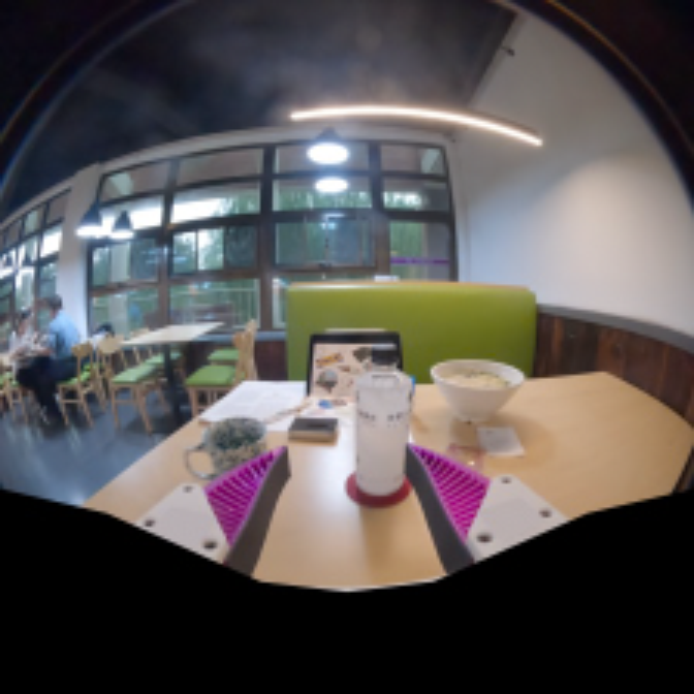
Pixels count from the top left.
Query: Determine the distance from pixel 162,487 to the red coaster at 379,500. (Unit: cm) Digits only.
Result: 32
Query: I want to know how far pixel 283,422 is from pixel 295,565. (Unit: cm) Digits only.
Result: 39
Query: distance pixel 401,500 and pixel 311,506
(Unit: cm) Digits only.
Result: 12
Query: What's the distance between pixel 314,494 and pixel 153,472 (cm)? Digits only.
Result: 27
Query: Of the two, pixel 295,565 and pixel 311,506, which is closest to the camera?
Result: pixel 295,565
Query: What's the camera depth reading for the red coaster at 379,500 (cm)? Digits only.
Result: 31
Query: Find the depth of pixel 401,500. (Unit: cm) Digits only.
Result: 32
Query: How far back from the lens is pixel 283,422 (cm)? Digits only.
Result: 58
